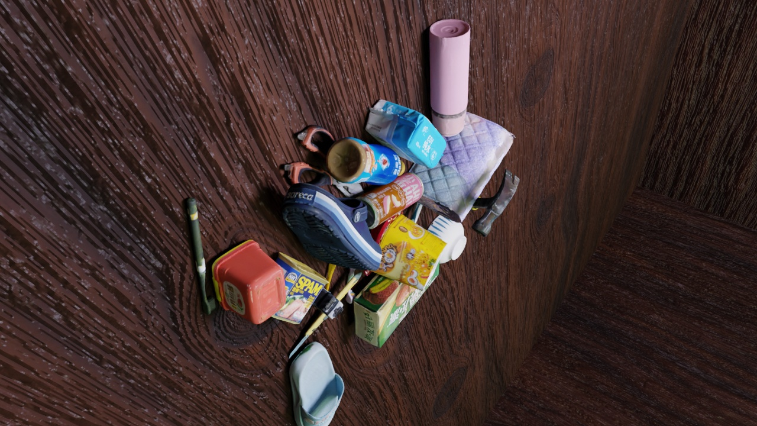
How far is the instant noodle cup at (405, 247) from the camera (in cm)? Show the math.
Edges: (376, 238), (439, 264)
True size ≈ 12.1 cm
Size in pixels = √((439 - 376)² + (264 - 238)²) = 68 px
Focal length ≈ 540 px
Depth = focal length · true size / size in pixels = 540 · 12.1 / 68 = 96.1 cm
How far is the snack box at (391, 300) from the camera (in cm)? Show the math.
Edges: (439, 264), (374, 345)
True size ≈ 21.2 cm
Size in pixels = √((439 - 374)² + (345 - 264)²) = 104 px
Depth = focal length · true size / size in pixels = 540 · 21.2 / 104 = 110.1 cm
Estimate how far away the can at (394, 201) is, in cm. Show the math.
Edges: (367, 210), (423, 184)
True size ≈ 10.5 cm
Size in pixels = √((423 - 367)² + (210 - 184)²) = 62 px
Depth = focal length · true size / size in pixels = 540 · 10.5 / 62 = 91.5 cm
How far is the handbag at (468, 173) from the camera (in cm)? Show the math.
Edges: (486, 119), (433, 200)
True size ≈ 18.3 cm
Size in pixels = √((486 - 433)² + (200 - 119)²) = 97 px
Depth = focal length · true size / size in pixels = 540 · 18.3 / 97 = 101.9 cm
